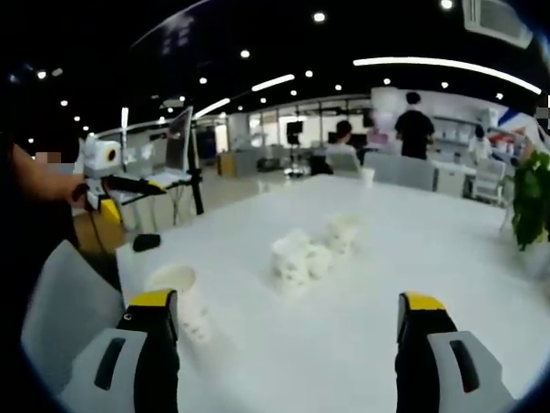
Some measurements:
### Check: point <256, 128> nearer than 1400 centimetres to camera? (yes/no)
Yes.

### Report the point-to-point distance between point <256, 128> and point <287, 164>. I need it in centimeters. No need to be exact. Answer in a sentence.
The actual distance between point <256, 128> and point <287, 164> is close to 178 centimetres.

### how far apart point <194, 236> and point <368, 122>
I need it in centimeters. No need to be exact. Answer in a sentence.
Measured point to point, point <194, 236> and point <368, 122> are 339 centimetres apart.

